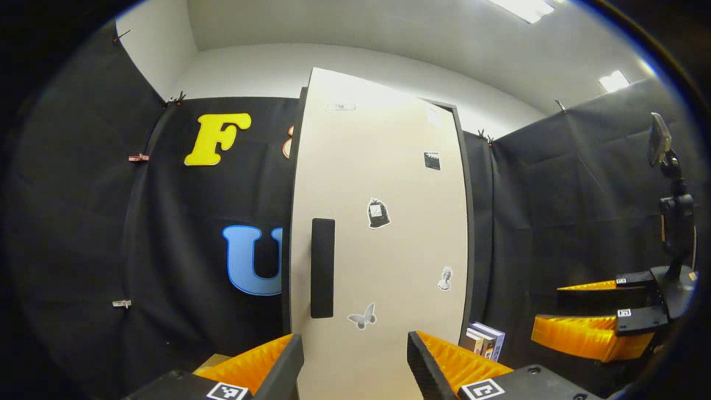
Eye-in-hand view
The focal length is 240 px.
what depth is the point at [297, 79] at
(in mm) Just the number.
1206
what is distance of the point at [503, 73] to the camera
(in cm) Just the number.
172.2
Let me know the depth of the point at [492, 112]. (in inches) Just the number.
67.9
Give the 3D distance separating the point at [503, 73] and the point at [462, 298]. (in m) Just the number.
2.532
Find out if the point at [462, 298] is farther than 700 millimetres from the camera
no
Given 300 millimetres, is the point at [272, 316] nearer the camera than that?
no
